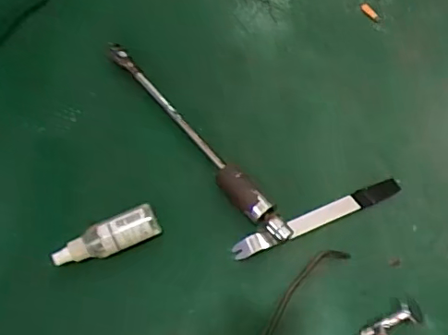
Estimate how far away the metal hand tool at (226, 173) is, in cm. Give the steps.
Edges: (111, 55), (287, 240)
Actual size across the line of sight ≈ 35.4 cm
Size in the image = √((287 - 111)² + (240 - 55)²) = 255 px
Focal length ≈ 540 px
Depth = focal length × actual size / size in the image = 540 × 35.4 / 255 = 75.0 cm
